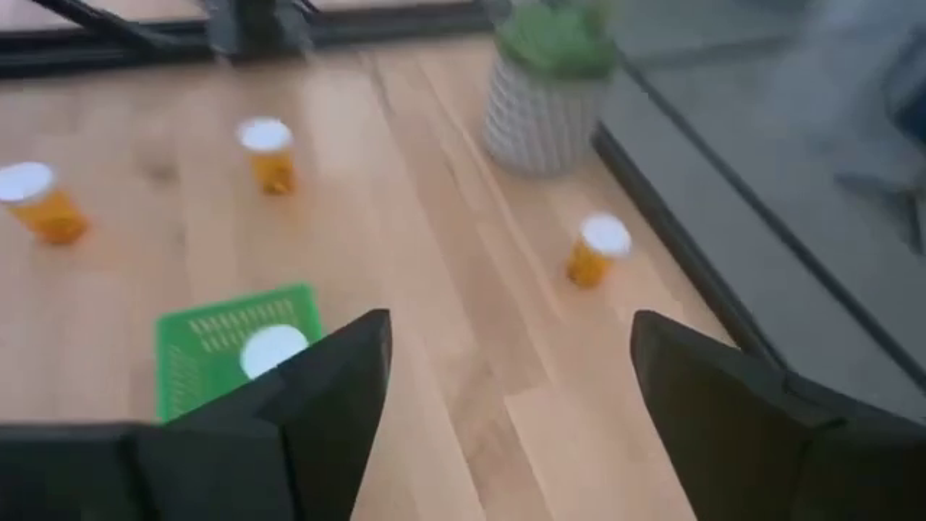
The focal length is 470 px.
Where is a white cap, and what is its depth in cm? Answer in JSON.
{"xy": [605, 236], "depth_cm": 43.3}
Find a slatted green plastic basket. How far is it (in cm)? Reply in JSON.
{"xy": [204, 333], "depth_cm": 36.3}
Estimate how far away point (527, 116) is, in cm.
49.1
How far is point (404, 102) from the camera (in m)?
0.612
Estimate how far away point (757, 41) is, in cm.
271.5
